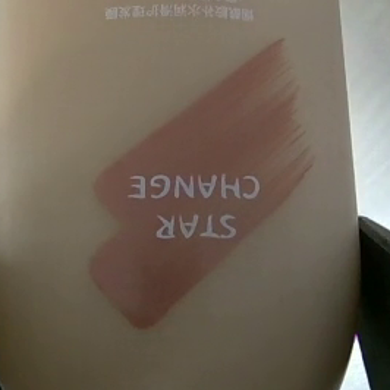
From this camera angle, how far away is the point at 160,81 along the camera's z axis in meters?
0.107

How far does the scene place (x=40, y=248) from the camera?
0.108m

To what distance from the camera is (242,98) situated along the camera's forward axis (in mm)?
109

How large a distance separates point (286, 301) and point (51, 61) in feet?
0.210

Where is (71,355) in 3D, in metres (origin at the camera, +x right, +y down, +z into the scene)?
(-0.022, 0.029, 0.105)

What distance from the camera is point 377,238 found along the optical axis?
12.8cm

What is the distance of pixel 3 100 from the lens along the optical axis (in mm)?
118

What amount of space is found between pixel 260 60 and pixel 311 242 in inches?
1.43

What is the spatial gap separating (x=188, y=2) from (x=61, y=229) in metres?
0.050

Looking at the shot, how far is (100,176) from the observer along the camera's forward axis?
10.6 centimetres

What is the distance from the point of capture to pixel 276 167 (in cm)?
11.0

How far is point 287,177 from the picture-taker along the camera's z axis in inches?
4.34

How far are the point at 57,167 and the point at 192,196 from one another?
0.026 metres

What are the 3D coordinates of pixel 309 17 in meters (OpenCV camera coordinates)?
(0.024, -0.037, 0.118)

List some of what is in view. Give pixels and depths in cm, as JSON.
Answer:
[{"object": "peach bottle", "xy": [175, 165], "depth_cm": 10.6}]
